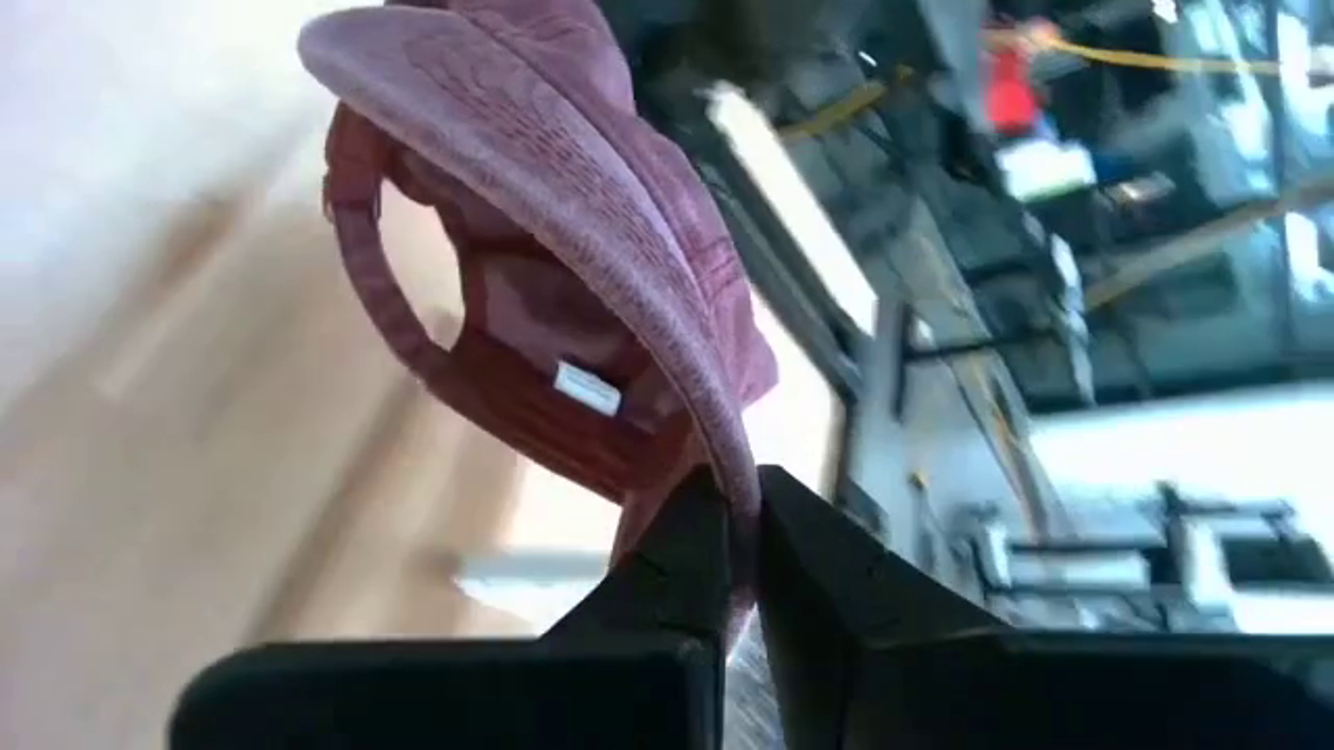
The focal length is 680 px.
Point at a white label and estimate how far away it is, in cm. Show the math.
Location: (586, 386)
Edges: (557, 371), (619, 406)
Apparent span = sqrt((619 - 557)^2 + (406 - 371)^2) = 71 px
Actual span ≈ 1.5 cm
Distance = focal length * actual span / apparent span = 680 * 1.5 / 71 = 14.4 cm
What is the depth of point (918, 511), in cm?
320.1
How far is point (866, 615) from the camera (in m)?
0.061
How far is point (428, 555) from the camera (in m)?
0.303
